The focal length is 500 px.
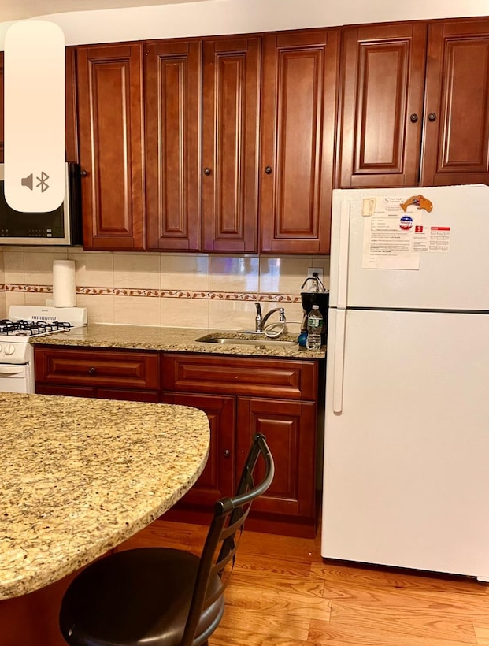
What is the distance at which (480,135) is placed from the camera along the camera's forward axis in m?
2.25

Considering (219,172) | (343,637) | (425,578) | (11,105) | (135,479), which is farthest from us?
(219,172)

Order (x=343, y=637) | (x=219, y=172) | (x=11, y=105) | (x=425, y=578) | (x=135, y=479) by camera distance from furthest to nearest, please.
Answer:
1. (x=219, y=172)
2. (x=425, y=578)
3. (x=343, y=637)
4. (x=135, y=479)
5. (x=11, y=105)

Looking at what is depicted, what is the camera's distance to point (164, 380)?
2456 millimetres

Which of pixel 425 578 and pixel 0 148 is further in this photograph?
pixel 0 148

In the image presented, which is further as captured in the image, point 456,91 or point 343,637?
point 456,91

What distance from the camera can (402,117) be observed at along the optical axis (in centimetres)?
231

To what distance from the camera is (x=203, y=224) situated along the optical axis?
2575mm

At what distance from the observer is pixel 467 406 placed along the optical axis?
1.99 metres

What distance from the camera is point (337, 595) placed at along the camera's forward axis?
2.01 m

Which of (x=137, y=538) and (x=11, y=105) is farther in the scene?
(x=137, y=538)

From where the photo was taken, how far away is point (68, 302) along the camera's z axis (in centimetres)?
302

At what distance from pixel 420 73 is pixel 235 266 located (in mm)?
1331

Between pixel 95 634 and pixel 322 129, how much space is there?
220cm

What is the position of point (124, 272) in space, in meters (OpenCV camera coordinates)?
(-0.73, -0.31, 3.04)

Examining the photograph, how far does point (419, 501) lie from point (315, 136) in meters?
1.72

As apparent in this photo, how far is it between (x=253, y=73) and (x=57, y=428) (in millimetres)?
1975

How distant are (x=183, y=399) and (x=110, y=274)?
1.06 m

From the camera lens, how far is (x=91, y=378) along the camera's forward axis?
8.31 feet

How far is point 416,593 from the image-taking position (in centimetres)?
203

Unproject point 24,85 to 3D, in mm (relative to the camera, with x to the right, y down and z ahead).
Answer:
(-343, -370, 773)

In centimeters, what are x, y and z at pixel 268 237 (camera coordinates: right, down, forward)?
(12, -43, 251)

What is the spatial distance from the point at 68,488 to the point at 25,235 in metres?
2.16
